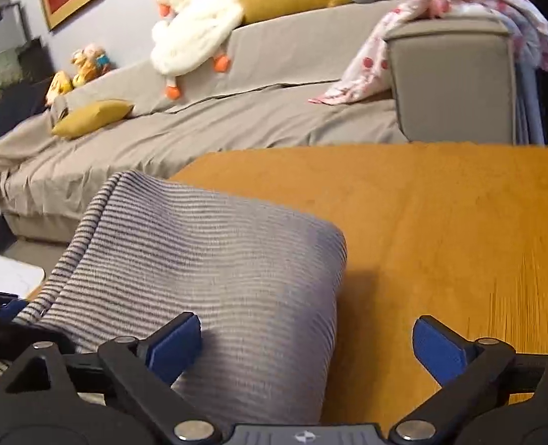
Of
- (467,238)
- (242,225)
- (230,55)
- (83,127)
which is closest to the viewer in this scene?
(242,225)

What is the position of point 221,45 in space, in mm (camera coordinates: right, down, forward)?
(-223, -720, 1408)

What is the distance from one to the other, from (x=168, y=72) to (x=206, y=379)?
1620 mm

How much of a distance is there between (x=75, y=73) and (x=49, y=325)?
8.393 ft

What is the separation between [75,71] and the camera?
6.950 feet

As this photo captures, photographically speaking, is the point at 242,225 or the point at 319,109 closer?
the point at 242,225

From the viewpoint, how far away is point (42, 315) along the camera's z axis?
0.139 m

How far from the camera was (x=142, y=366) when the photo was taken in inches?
3.09

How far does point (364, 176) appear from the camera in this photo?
0.388 metres

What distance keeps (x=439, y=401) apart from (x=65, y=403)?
73mm

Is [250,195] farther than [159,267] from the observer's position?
Yes

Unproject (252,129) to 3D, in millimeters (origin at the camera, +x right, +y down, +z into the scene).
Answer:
(-57, -233, 924)

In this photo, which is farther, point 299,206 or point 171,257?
point 299,206

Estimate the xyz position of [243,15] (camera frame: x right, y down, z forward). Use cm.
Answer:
(-14.3, -87.0, 141.9)

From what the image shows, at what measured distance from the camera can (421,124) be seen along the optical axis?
26.10 inches

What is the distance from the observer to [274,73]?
1.362 m

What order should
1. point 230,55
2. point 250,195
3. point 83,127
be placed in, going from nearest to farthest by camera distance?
point 250,195, point 230,55, point 83,127

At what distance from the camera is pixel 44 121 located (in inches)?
77.14

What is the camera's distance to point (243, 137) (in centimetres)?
90.7

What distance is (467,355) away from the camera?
0.083 metres

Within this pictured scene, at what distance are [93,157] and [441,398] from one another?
55.59 inches

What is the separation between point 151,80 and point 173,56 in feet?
0.813

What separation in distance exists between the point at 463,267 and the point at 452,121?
49.5cm
